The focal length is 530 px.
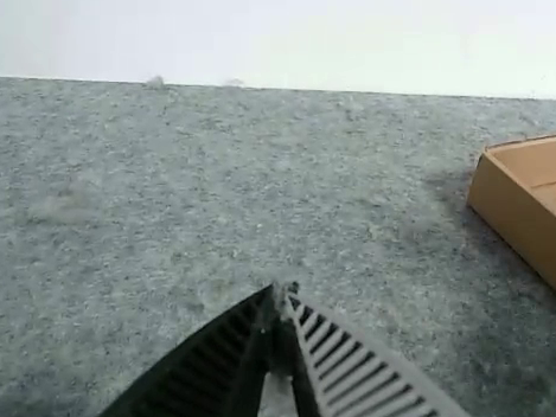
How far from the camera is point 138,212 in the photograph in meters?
0.323

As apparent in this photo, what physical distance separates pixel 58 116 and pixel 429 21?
0.984 feet

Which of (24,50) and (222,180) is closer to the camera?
(222,180)

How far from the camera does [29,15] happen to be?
0.418m

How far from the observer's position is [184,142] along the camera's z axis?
388mm

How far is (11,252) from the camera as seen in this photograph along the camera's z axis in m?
0.290

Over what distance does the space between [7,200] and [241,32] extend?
0.717 ft

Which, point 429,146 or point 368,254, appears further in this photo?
point 429,146

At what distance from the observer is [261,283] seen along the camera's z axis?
0.282m

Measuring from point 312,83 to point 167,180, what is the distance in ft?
0.585

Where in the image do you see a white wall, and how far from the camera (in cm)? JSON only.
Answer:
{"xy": [308, 0], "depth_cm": 42.4}

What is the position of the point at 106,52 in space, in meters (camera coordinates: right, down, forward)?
(-0.136, -0.123, 0.438)

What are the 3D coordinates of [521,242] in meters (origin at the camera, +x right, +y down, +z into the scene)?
(0.143, 0.020, 0.308)

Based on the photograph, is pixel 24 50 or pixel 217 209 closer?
pixel 217 209

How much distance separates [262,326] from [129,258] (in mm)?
190

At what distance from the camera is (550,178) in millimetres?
368

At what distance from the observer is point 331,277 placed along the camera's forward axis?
0.952 ft

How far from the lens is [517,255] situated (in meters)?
0.316

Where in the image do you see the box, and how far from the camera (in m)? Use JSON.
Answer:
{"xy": [545, 248], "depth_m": 0.289}
